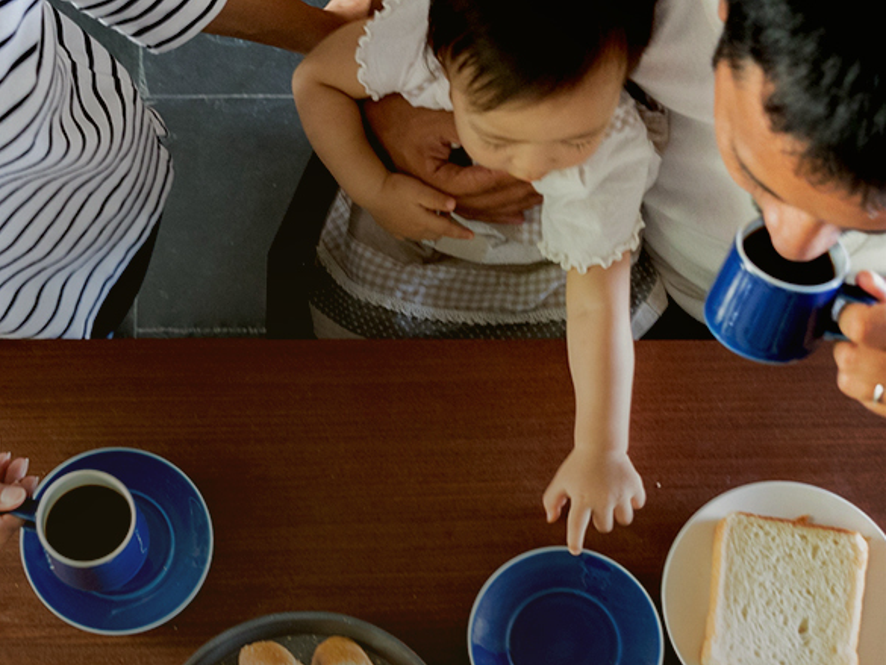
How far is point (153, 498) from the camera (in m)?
1.116
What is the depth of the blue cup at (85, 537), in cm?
106.0
